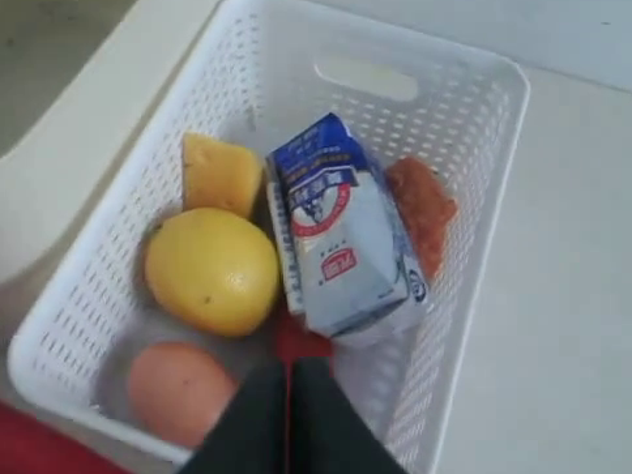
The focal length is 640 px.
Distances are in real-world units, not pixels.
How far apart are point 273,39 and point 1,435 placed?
22.2cm

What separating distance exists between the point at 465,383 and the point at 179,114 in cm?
18.3

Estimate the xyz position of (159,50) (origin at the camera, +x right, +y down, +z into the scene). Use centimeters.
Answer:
(-6.2, -7.5, 25.4)

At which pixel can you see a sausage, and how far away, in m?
(419, 208), 0.320 m

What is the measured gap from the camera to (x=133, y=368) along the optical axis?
0.891 feet

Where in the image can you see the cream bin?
(26, 109)

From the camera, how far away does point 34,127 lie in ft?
0.629

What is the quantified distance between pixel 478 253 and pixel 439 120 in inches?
4.08

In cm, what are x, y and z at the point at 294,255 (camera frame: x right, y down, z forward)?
(-1.0, 0.8, 29.1)

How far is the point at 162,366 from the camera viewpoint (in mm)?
266

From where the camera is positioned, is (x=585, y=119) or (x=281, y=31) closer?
(x=281, y=31)

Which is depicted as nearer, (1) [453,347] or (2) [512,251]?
(1) [453,347]

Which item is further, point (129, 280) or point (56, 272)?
point (129, 280)

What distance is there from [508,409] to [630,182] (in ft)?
0.523

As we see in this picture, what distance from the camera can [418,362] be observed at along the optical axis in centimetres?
28.2

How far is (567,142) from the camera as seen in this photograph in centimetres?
39.0

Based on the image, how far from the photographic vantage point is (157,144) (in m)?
0.271

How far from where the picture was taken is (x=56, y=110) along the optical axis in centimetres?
19.7

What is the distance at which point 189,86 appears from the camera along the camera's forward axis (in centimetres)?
28.6

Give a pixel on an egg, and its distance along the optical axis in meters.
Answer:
(182, 389), 0.259 meters
